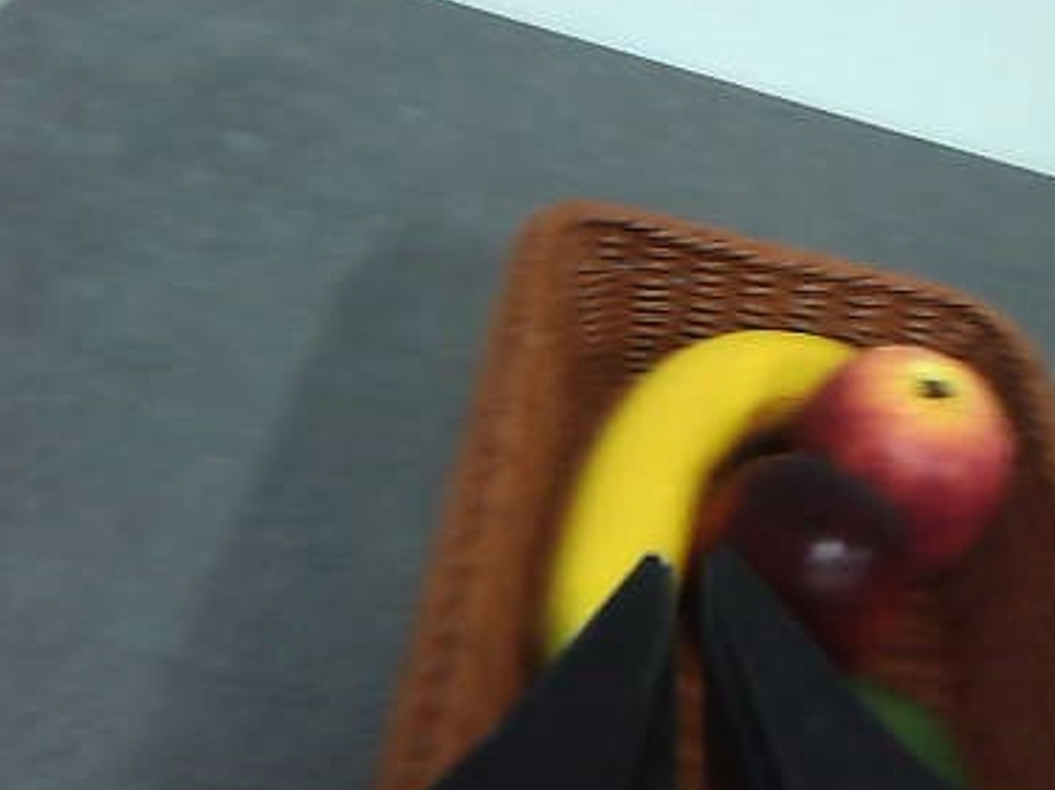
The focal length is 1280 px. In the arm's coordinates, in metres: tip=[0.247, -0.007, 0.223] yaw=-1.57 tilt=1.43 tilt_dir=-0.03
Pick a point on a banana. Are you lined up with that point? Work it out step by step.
Banana: at (661, 461)
Where the gripper would land if lowered straight down: below the picture
Gap right in the picture ≈ 0.028 m
Gap up in the picture ≈ 0.215 m
Picture right, in the arm's axes = (cos(yaw), sin(yaw)) = (cos(-1.57), sin(-1.57)) = (0.001, -1.000)
Picture up, in the arm's axes = (-sin(yaw), cos(yaw)) = (1.000, 0.001)
Move = gap right × picture right + gap up × picture up = 0.028 × (0.001, -1.000) + 0.215 × (1.000, 0.001) = (0.215, -0.028) m
Goal = tip + move = (0.247, -0.007) + (0.215, -0.028) = (0.462, -0.035) m
Distance to move = √(0.215² + (-0.028)²) = 0.217 m
Lined up (within 0.02 m)? 0.217 ≥ 0.02, so no
